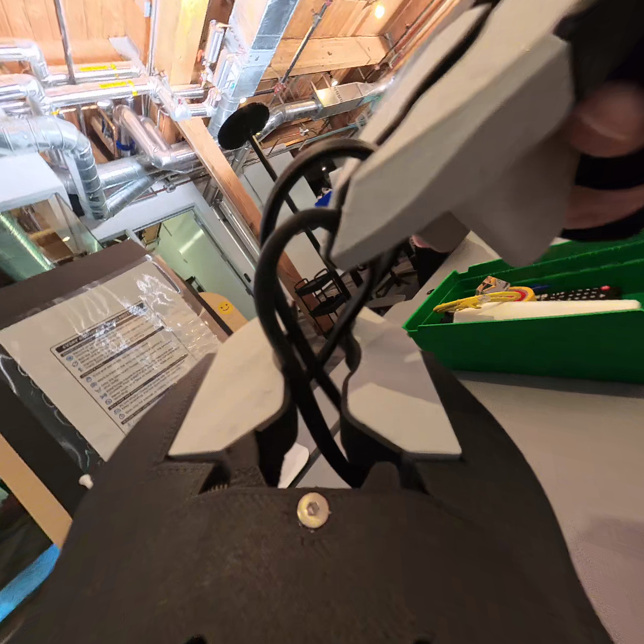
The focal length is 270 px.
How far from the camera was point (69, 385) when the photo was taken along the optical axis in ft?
1.161

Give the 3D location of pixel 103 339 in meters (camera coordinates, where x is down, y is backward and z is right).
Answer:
(0.025, -0.386, -0.312)

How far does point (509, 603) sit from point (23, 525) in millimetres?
5923

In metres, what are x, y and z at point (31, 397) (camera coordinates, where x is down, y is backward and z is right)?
(0.094, -0.336, -0.361)

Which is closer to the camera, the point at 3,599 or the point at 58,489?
the point at 58,489

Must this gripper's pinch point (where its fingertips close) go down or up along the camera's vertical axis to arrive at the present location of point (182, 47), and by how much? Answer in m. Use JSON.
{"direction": "up", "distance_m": 2.255}

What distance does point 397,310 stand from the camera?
84.3cm

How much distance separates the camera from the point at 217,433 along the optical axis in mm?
68

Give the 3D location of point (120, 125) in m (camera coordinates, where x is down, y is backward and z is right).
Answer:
(-1.980, -2.729, -2.038)

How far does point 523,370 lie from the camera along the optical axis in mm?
373

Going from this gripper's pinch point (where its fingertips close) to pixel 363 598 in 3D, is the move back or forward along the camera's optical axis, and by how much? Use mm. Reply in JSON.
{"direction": "back", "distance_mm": 104}

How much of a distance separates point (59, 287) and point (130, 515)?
55.0 cm

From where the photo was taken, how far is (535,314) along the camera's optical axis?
1.137 ft

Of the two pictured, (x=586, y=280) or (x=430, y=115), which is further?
(x=586, y=280)

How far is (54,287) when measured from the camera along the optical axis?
433 mm

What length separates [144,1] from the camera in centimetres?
206.1

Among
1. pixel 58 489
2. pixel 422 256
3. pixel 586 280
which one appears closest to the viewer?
pixel 58 489

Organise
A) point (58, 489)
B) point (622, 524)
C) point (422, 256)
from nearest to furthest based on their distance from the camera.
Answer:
point (622, 524)
point (58, 489)
point (422, 256)

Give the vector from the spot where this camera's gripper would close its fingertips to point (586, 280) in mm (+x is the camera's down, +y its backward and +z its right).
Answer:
(-56, -275, 411)

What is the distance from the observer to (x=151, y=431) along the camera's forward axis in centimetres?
6.7

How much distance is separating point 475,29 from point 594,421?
36.8 cm

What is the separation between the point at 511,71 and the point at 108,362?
481 mm

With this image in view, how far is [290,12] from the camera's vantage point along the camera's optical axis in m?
2.169

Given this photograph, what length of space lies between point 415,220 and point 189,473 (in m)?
0.077

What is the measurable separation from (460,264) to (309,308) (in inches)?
86.65

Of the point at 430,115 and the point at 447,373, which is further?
the point at 447,373

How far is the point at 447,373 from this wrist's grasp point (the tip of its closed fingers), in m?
0.075
